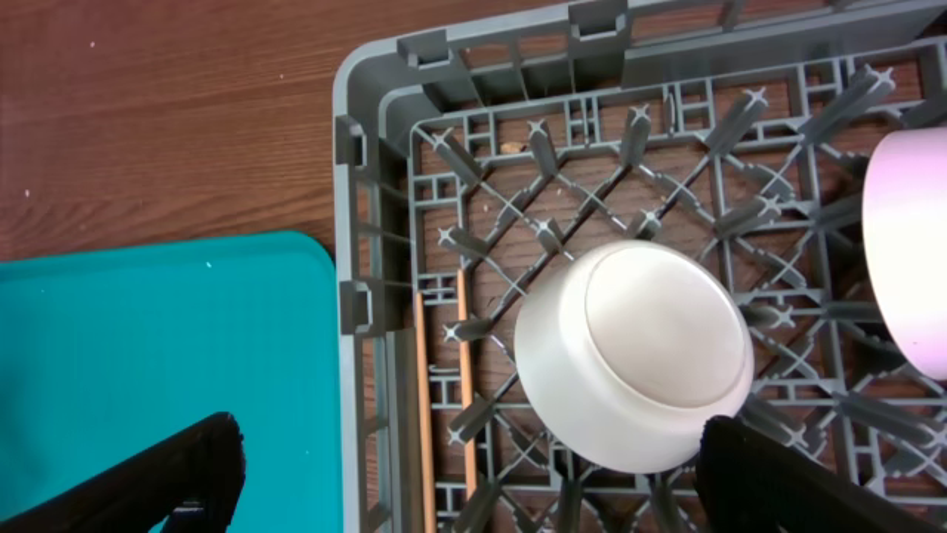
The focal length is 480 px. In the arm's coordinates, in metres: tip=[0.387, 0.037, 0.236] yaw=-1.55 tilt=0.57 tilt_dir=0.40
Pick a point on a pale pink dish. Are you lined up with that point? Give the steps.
Pale pink dish: at (906, 179)
Where the gripper would land: (536, 365)
Error right in the picture ≈ 0.154 m
Error up in the picture ≈ 0.080 m
Picture right, in the arm's axes = (cos(yaw), sin(yaw)) = (cos(-1.55), sin(-1.55)) = (0.021, -1.000)
Picture up, in the arm's axes = (-sin(yaw), cos(yaw)) = (1.000, 0.021)
Move = error right · picture right + error up · picture up = 0.154 · (0.021, -1.000) + 0.080 · (1.000, 0.021) = (0.083, -0.152) m
Goal = tip + move = (0.387, 0.037) + (0.083, -0.152) = (0.470, -0.115) m
Length of the move = √(0.083² + (-0.152)²) = 0.173 m
Lined up (within 0.02 m)? 0.173 ≥ 0.02, so no
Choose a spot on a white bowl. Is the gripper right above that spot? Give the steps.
White bowl: at (637, 347)
Where the gripper would land: (536, 365)
Error right in the picture ≈ 0.045 m
Error up in the picture ≈ 0.010 m
Picture right, in the arm's axes = (cos(yaw), sin(yaw)) = (cos(-1.55), sin(-1.55)) = (0.021, -1.000)
Picture up, in the arm's axes = (-sin(yaw), cos(yaw)) = (1.000, 0.021)
Move = error right · picture right + error up · picture up = 0.045 · (0.021, -1.000) + 0.010 · (1.000, 0.021) = (0.011, -0.045) m
Goal = tip + move = (0.387, 0.037) + (0.011, -0.045) = (0.398, -0.008) m
Length of the move = √(0.011² + (-0.045)²) = 0.046 m
Lined up (within 0.02 m)? 0.046 ≥ 0.02, so no
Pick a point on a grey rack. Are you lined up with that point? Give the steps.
Grey rack: at (422, 104)
Where the gripper would land: (536, 365)
Error right in the picture ≈ -0.081 m
Error up in the picture ≈ 0.164 m
Picture right, in the arm's axes = (cos(yaw), sin(yaw)) = (cos(-1.55), sin(-1.55)) = (0.021, -1.000)
Picture up, in the arm's axes = (-sin(yaw), cos(yaw)) = (1.000, 0.021)
Move = error right · picture right + error up · picture up = -0.081 · (0.021, -1.000) + 0.164 · (1.000, 0.021) = (0.162, 0.084) m
Goal = tip + move = (0.387, 0.037) + (0.162, 0.084) = (0.549, 0.121) m
Length of the move = √(0.162² + 0.084²) = 0.182 m
Lined up (within 0.02 m)? 0.182 ≥ 0.02, so no
